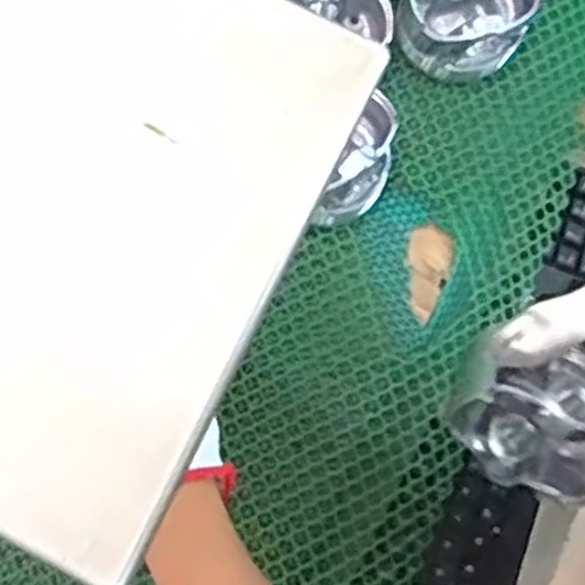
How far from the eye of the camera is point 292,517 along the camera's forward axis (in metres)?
0.510

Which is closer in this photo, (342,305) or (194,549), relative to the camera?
(194,549)

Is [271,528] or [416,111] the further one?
[416,111]

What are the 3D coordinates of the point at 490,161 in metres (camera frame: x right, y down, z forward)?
(0.128, -0.086, 0.561)

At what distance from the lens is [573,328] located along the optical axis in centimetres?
40.1

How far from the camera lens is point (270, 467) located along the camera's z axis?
20.20 inches

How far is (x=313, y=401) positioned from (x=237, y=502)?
0.245 feet

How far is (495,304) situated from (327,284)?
0.111 meters

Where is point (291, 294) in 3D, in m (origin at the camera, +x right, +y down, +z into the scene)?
(-0.002, 0.001, 0.525)

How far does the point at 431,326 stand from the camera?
0.542 meters

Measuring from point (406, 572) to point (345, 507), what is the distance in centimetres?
5.7

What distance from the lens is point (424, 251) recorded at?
1.784 ft

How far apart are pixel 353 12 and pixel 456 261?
173 millimetres

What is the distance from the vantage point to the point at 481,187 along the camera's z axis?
1.828ft

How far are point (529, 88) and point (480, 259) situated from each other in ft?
0.405

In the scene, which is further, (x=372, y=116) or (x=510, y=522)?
(x=510, y=522)

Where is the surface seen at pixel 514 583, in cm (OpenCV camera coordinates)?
(14.8, 19.5, 61.1)

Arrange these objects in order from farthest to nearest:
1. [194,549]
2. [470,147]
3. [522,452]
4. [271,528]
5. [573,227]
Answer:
[573,227] > [470,147] > [271,528] > [522,452] > [194,549]

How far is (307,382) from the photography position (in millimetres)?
522

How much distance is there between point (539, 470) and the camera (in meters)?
0.450

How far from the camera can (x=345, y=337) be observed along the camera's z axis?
527 millimetres

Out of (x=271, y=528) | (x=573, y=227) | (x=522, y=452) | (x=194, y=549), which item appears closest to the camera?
(x=194, y=549)

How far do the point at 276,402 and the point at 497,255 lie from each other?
6.79 inches
